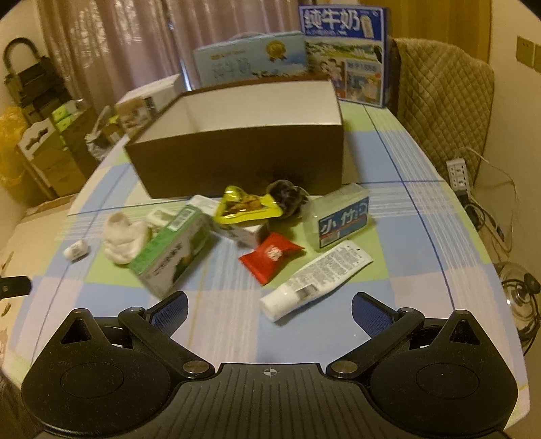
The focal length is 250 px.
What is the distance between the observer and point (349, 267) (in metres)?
0.278

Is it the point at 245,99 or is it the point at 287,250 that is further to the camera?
the point at 245,99

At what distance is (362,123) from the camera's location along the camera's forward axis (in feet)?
1.682

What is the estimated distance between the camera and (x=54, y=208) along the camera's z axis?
39.67 inches

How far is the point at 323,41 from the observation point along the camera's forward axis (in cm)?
49.8

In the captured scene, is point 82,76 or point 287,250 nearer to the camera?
point 287,250

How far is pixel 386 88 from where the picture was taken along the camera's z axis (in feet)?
1.677

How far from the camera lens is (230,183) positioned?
383 millimetres

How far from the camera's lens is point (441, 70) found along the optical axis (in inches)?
20.14

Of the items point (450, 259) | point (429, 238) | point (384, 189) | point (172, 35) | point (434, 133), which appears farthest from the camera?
point (172, 35)

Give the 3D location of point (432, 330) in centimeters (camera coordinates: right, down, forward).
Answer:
(5.9, 3.6, 7.3)

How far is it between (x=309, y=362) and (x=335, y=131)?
266mm

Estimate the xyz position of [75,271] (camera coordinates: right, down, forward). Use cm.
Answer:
(-33.9, 6.7, 34.2)

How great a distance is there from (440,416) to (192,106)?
0.634 m

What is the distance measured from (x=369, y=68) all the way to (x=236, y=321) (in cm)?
62.4

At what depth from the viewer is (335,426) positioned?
0.038 meters

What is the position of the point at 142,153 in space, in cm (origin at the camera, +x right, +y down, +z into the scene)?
(-20.4, -12.7, 35.4)

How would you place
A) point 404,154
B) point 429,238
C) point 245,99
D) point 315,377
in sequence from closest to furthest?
point 315,377, point 429,238, point 404,154, point 245,99

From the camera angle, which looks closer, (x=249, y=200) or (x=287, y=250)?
(x=287, y=250)

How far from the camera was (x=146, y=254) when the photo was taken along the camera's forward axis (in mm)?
269

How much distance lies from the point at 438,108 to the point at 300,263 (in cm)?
72.0

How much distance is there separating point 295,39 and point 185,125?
0.342 metres

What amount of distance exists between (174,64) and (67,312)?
1.480 meters
